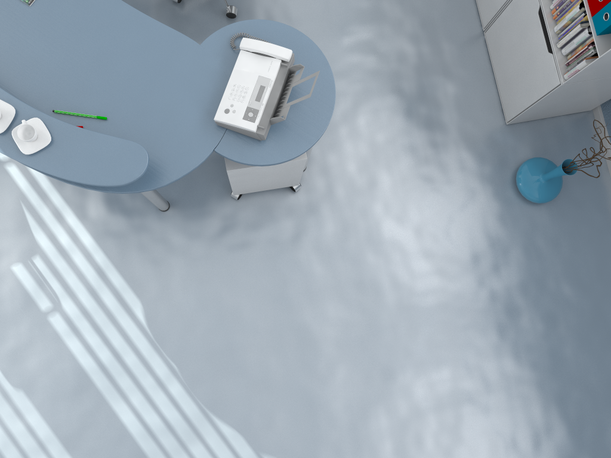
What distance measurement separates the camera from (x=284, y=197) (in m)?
2.88

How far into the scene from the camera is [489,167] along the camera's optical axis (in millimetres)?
2993

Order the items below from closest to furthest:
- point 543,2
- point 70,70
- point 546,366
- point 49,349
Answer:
1. point 70,70
2. point 543,2
3. point 49,349
4. point 546,366

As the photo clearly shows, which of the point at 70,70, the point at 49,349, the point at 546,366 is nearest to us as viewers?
the point at 70,70

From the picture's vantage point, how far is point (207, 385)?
271cm

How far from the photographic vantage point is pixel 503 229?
295 cm

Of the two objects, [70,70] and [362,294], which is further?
[362,294]

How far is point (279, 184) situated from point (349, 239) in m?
0.50

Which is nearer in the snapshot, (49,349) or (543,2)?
(543,2)

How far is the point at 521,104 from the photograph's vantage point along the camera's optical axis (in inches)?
112

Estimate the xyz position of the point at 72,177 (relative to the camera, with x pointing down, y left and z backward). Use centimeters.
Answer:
(-19, 84, -191)

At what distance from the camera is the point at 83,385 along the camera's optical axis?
8.75 feet

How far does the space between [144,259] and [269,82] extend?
48.7 inches

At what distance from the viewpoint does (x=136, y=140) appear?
6.85 feet

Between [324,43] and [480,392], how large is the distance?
210cm

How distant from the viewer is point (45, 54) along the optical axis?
2.10 m

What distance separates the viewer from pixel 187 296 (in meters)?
2.77

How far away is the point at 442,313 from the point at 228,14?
2.03m

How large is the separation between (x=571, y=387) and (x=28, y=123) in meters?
2.90

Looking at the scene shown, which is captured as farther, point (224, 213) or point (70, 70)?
point (224, 213)

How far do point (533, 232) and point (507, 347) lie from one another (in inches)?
26.0

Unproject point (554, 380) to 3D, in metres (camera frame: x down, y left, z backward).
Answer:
(0.82, -1.34, -2.86)

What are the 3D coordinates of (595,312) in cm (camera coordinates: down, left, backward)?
(46, -160, -293)
